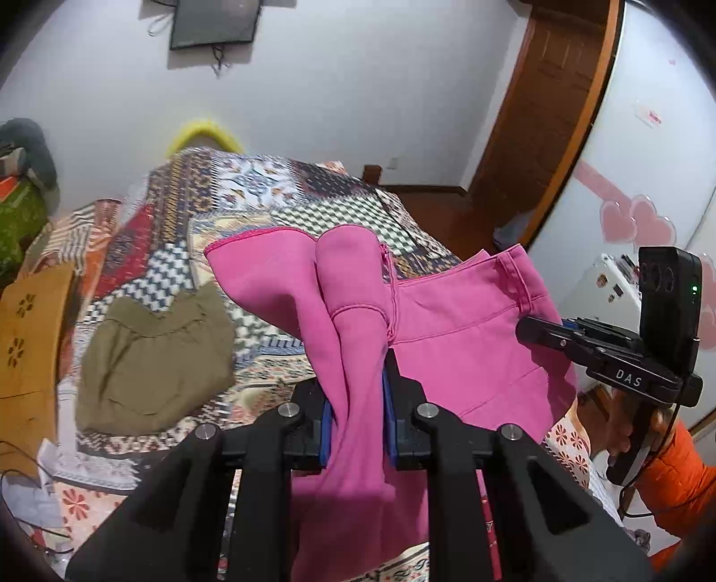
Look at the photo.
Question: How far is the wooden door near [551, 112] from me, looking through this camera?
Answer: about 129.1cm

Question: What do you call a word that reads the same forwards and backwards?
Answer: A word that reads the same both ways is called a palindrome.

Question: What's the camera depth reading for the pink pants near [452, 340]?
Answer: about 17.1cm

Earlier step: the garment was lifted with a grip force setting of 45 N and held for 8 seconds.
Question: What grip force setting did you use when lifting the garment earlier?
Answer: 45 N

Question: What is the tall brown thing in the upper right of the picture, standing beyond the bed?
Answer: a wooden door

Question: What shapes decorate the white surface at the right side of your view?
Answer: pink hearts

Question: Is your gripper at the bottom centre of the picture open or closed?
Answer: It is closed around the fabric.

